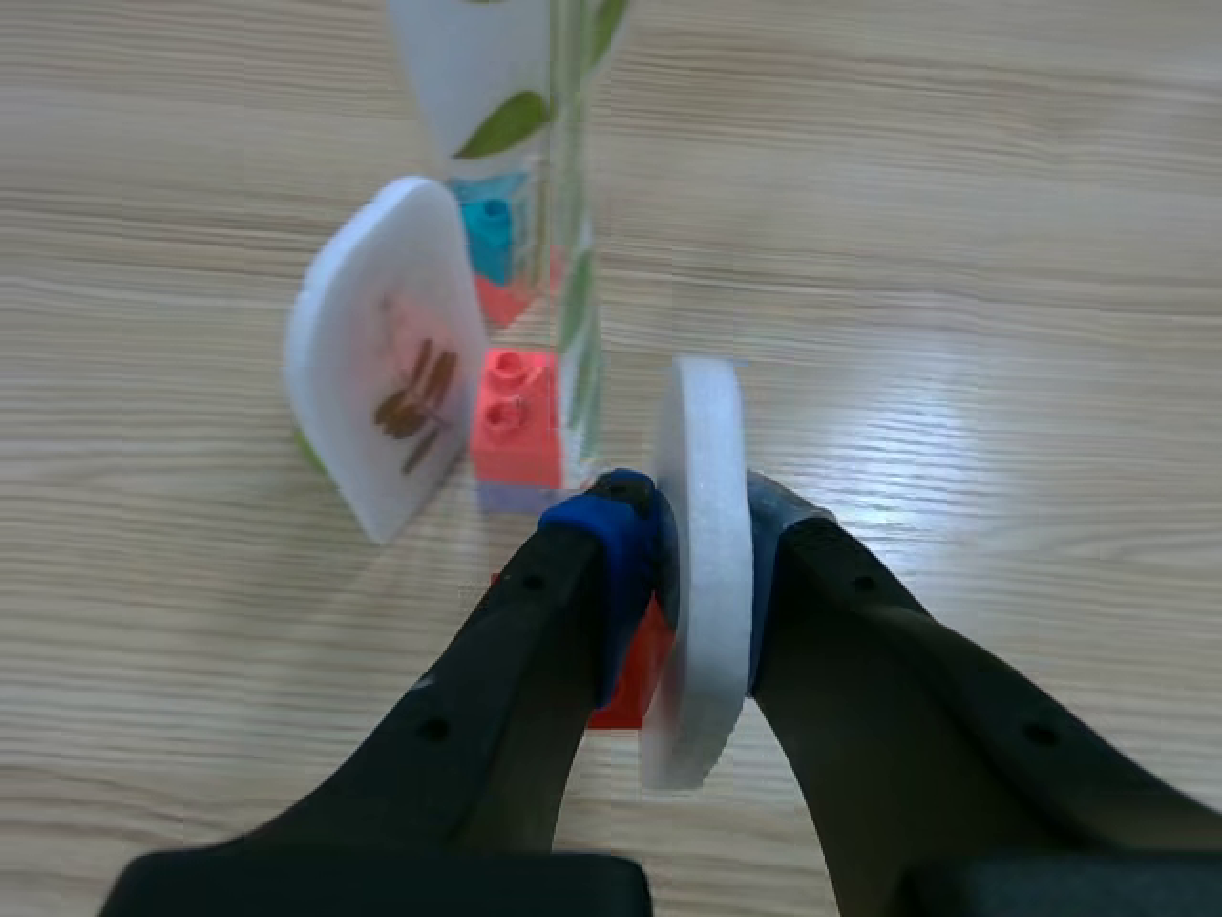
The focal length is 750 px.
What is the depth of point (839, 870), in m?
0.11
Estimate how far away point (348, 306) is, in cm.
15.0
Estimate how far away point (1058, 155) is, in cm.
32.0
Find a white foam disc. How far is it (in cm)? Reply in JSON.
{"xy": [697, 457], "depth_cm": 12.3}
